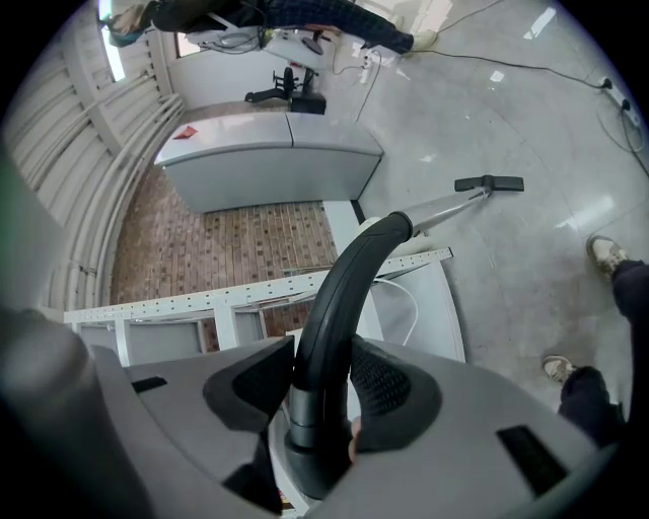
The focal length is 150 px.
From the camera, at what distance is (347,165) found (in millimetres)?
993

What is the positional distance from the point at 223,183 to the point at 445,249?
138.2 centimetres

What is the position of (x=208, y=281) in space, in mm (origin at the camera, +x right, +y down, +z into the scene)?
(-826, 136, 953)

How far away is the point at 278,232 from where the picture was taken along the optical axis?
3.906 ft

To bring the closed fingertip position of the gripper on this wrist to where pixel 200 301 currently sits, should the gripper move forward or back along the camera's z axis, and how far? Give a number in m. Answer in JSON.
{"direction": "forward", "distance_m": 0.245}

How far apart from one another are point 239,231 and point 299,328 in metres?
0.87

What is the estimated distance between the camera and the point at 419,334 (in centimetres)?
71.5

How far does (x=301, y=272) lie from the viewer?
1129 mm

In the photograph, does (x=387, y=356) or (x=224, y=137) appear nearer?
(x=387, y=356)

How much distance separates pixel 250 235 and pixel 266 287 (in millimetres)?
876

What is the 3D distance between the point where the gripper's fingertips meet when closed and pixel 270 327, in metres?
0.99

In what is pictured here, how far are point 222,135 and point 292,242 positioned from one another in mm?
883

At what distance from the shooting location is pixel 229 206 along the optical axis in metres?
1.07

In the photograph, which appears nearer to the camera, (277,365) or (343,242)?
(277,365)

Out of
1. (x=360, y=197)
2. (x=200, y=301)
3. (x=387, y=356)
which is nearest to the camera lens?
(x=387, y=356)

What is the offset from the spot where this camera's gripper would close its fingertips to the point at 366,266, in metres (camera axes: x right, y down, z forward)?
(0.038, -0.050, 0.001)

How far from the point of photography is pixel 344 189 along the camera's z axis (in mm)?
1222

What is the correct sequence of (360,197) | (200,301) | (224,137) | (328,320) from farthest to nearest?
(360,197), (224,137), (200,301), (328,320)

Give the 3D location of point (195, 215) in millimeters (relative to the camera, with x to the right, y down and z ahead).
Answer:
(-1106, -408, 1071)

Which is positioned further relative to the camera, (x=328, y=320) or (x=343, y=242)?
(x=343, y=242)

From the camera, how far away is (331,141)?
82.1 centimetres

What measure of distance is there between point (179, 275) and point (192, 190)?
628mm

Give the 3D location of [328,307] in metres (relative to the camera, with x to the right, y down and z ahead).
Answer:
(0.003, 0.030, 0.099)

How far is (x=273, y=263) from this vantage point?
110.6 cm

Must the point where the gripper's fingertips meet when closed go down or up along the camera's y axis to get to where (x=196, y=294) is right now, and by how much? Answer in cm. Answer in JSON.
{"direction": "down", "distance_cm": 3.7}

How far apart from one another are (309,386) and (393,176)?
1.19 metres

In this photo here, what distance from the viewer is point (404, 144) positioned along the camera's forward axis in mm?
762
